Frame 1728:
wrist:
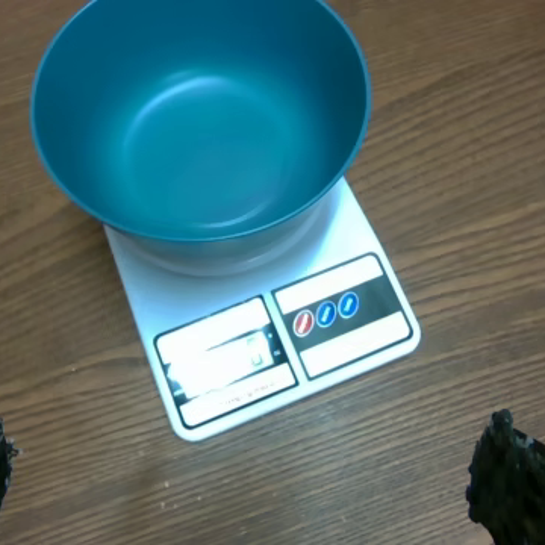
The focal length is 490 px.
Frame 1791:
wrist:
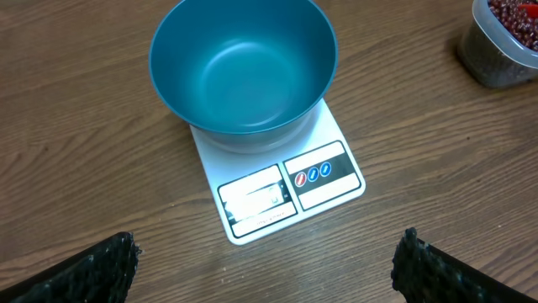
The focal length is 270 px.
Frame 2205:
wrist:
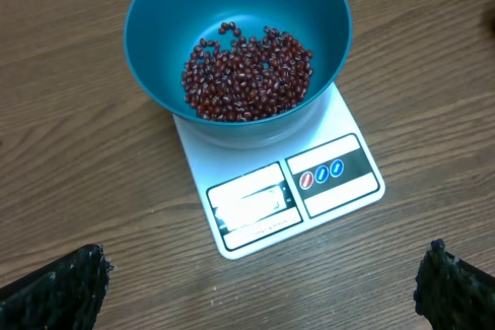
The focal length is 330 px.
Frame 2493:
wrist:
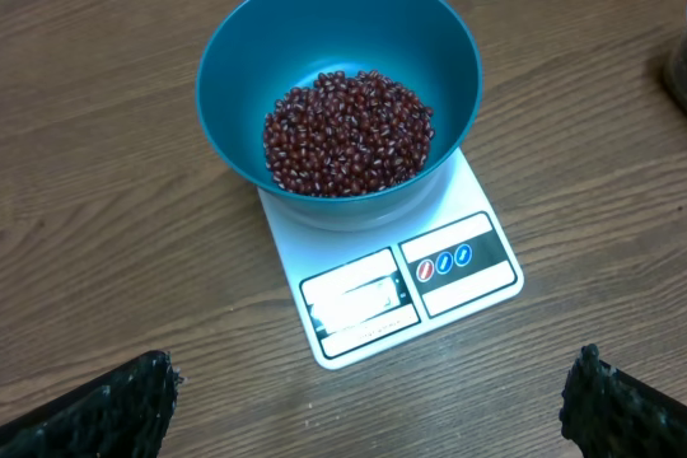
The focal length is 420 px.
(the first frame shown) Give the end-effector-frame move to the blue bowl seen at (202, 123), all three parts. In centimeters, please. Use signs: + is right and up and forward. (-2.9, 2.1, 24.6)
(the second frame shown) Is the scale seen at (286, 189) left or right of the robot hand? right
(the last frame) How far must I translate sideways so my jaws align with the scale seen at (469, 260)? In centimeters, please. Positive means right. 6.5
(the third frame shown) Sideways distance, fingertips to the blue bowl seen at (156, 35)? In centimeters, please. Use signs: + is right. -9.2
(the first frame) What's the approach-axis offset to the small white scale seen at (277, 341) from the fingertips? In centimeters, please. 16.5
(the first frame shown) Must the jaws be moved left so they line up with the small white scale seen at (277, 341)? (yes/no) No.
